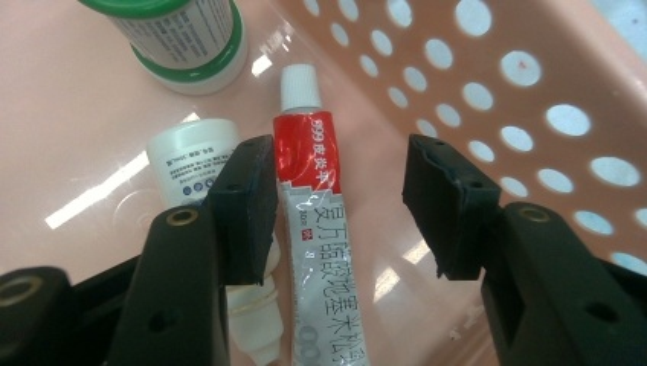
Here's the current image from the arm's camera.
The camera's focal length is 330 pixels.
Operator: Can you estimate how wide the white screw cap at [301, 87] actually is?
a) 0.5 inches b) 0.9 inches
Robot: a
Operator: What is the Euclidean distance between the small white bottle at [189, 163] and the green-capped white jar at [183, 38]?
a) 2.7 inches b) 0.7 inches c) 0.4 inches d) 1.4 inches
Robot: d
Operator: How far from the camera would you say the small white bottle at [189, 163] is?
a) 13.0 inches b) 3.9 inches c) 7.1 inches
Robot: b
